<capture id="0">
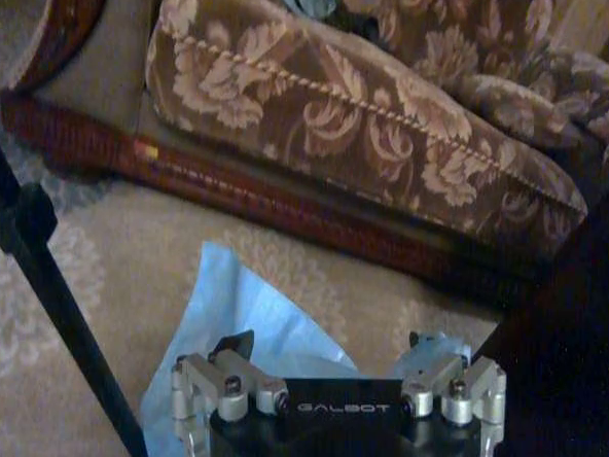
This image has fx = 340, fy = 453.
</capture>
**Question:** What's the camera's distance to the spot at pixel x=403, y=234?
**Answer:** 106.0 cm.

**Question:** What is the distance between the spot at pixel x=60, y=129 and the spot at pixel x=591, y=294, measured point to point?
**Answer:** 115.9 cm.

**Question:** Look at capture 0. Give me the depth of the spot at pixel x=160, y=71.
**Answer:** 70.3 cm.

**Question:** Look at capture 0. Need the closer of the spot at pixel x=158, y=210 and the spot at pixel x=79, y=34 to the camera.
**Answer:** The spot at pixel x=79, y=34.

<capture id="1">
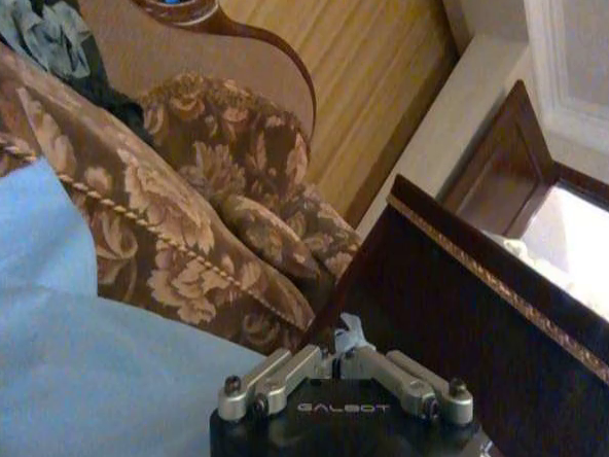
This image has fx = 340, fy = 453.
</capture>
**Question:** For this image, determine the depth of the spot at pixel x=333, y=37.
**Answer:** 259.5 cm.

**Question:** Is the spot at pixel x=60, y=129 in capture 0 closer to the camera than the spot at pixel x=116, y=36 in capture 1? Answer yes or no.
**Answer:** Yes.

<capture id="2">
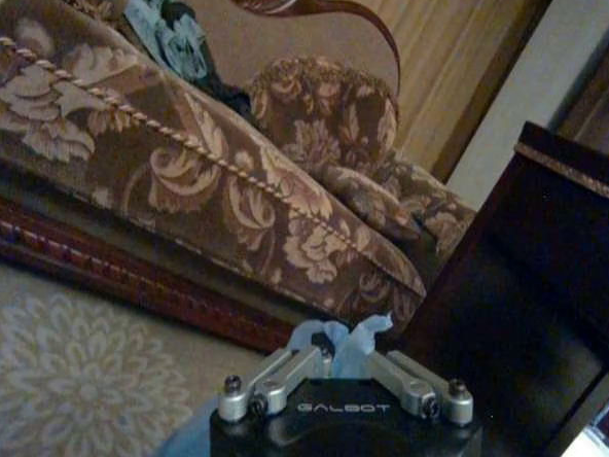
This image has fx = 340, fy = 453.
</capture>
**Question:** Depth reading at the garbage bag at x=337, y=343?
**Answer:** 19.0 cm.

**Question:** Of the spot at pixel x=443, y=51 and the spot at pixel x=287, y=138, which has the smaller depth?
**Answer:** The spot at pixel x=287, y=138.

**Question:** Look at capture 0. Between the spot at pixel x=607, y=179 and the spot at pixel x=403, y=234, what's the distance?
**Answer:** 66.7 cm.

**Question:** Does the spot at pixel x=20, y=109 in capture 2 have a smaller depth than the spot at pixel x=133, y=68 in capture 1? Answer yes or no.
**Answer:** Yes.

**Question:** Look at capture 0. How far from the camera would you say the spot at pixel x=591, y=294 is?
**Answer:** 59.6 cm.

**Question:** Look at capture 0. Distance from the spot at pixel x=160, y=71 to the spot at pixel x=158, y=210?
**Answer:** 34.3 cm.

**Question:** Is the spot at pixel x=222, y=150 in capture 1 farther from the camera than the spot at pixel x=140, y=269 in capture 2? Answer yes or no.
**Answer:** Yes.

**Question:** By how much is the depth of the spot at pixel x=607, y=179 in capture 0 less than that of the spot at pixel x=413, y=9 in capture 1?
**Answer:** 185.2 cm.

